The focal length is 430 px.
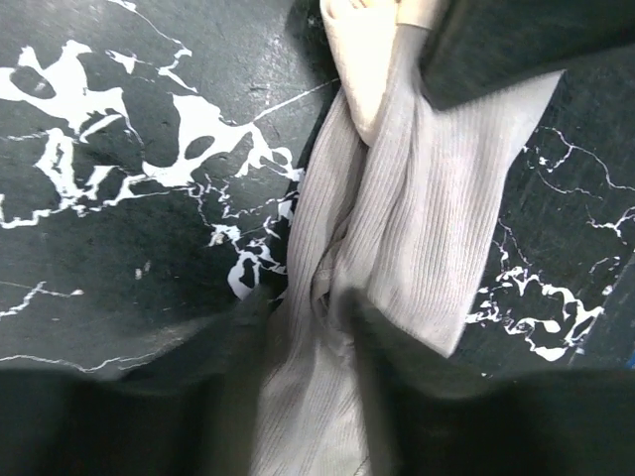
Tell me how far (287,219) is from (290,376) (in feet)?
0.20

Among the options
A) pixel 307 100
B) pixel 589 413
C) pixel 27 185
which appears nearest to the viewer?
pixel 589 413

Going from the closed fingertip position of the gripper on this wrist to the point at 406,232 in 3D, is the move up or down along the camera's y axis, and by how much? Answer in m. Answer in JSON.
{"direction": "up", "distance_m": 0.021}

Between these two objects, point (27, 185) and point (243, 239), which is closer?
point (27, 185)

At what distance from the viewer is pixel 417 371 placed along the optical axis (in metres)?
0.07

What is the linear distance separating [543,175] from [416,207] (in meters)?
0.09

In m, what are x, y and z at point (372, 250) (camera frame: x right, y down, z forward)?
(0.018, 0.004, 0.141)

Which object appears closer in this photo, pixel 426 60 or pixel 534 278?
pixel 426 60

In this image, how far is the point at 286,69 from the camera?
0.13 metres

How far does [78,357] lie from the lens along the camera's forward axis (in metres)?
0.13

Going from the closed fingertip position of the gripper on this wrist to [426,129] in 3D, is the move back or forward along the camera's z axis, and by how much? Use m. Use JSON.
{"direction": "back", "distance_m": 0.020}

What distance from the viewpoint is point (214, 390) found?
7.2cm

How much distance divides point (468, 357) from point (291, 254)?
118mm

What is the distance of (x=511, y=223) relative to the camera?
0.626 ft

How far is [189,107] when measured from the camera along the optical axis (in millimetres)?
121

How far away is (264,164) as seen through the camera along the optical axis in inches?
5.35

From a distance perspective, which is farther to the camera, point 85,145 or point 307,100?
point 307,100

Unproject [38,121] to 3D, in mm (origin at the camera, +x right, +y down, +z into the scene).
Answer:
(-71, -30, 108)

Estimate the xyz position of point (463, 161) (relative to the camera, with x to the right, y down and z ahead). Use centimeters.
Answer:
(4.6, -2.4, 13.6)

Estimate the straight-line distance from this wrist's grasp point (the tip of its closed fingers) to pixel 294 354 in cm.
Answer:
2.5

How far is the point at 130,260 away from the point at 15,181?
0.118 feet

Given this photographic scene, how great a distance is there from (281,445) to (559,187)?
16.6 centimetres

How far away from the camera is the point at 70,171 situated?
11.5cm

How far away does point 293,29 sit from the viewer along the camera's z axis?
0.13 m

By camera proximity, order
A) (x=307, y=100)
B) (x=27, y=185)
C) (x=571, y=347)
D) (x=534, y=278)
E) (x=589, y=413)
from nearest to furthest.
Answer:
(x=589, y=413) → (x=27, y=185) → (x=307, y=100) → (x=534, y=278) → (x=571, y=347)

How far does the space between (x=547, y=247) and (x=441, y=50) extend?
0.458ft

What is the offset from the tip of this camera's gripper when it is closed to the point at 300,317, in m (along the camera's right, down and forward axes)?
(-0.003, 0.009, 0.002)
